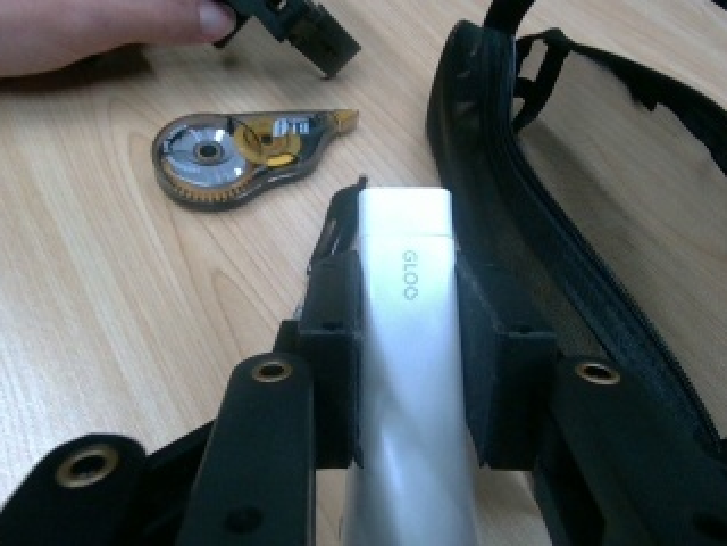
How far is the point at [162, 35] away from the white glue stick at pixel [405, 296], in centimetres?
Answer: 19.6 centimetres
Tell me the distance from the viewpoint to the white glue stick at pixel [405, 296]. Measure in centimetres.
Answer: 9.7 centimetres
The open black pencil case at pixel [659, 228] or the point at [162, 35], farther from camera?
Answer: the open black pencil case at pixel [659, 228]
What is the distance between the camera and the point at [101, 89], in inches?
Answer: 9.7 inches
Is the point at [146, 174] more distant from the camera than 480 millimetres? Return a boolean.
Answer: false
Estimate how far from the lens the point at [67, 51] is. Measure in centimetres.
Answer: 21.0 centimetres
